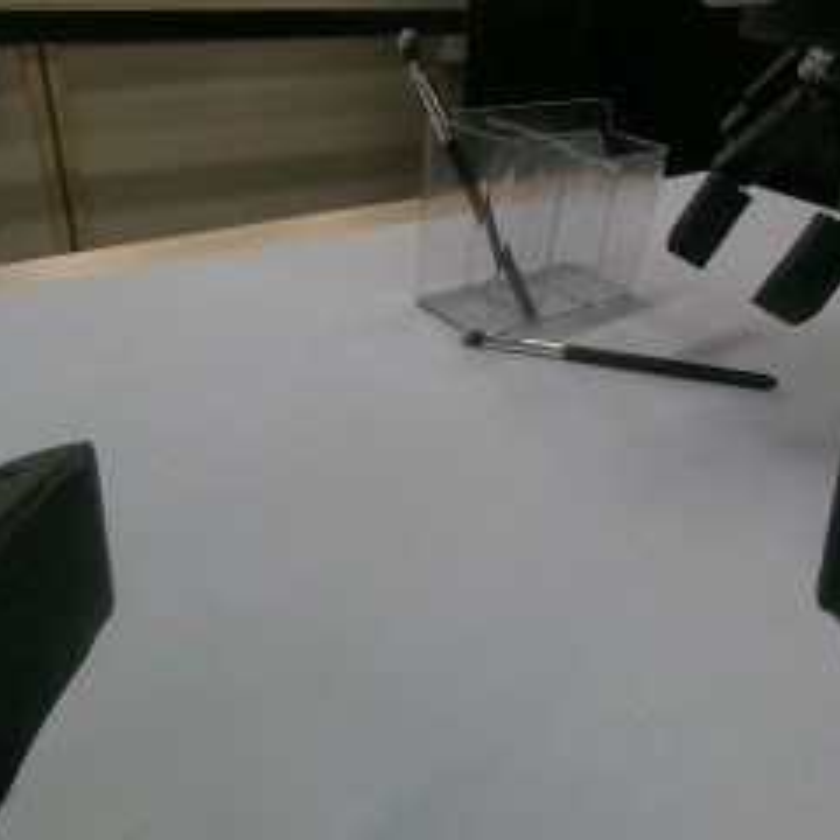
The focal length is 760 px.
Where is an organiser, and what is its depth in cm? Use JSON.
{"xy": [565, 173], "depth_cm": 36.4}
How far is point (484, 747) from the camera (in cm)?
19.4
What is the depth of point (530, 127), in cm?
41.2
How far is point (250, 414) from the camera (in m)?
0.320
